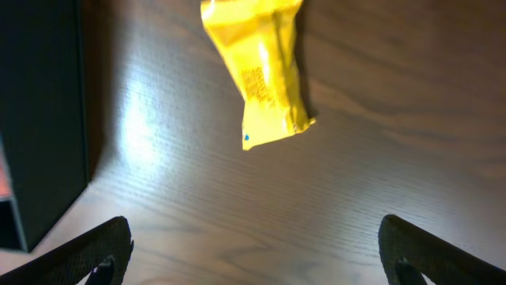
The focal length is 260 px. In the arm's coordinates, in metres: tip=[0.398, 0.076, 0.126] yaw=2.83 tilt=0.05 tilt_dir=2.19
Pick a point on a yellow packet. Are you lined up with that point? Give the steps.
Yellow packet: at (248, 24)
Going straight down, the gripper lands at: (245, 121)
Gap right in the image ~ 0.002 m
Gap up in the image ~ 0.068 m
Image right, in the arm's axes = (cos(yaw), sin(yaw)) = (cos(2.83), sin(2.83)) = (-0.952, 0.307)
Image up, in the arm's axes = (-sin(yaw), cos(yaw)) = (-0.307, -0.952)
Move = gap right * image right + gap up * image up = 0.002 * (-0.952, 0.307) + 0.068 * (-0.307, -0.952) = (-0.023, -0.064) m
Goal = tip + move = (0.398, 0.076) + (-0.023, -0.064) = (0.375, 0.012) m
Length of the move = sqrt((-0.023)**2 + (-0.064)**2) = 0.068 m
Lined up (within 0.02 m)? 0.068 >= 0.02, so no
